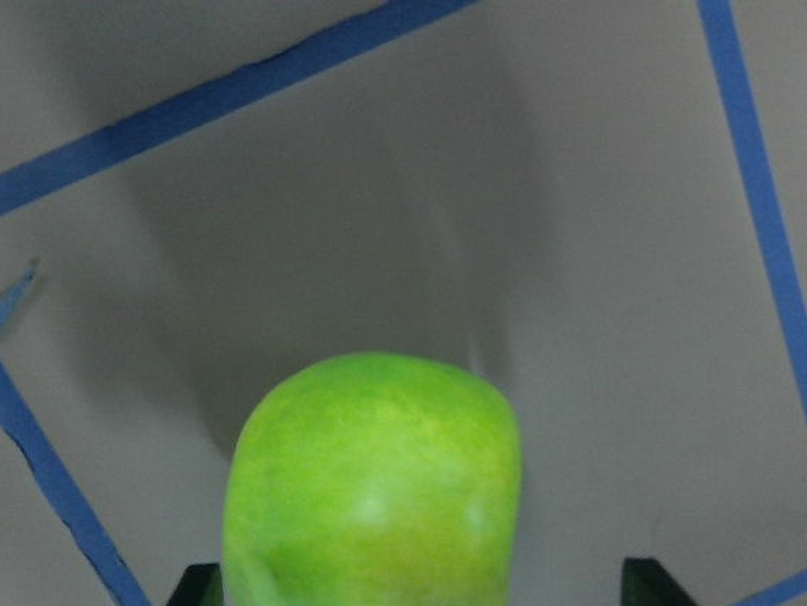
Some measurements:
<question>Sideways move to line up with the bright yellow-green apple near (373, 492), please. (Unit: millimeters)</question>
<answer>11 millimeters left.</answer>
